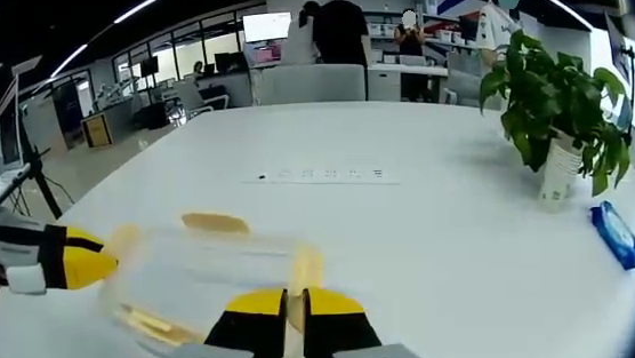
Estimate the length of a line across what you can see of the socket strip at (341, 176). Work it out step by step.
True size ~ 25.9 cm
Opposite edges: (252, 176), (393, 176)
Size in pixels = 393 - 252 = 141 px
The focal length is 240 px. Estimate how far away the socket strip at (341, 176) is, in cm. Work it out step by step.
Distance from the camera = focal length * true size / size in pixels = 240 * 25.9 / 141 = 44.1 cm
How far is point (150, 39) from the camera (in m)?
4.01
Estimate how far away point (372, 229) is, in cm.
29.2
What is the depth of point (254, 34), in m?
2.30
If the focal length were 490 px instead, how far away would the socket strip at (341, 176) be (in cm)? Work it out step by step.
Distance from the camera = focal length * true size / size in pixels = 490 * 25.9 / 141 = 90.0 cm
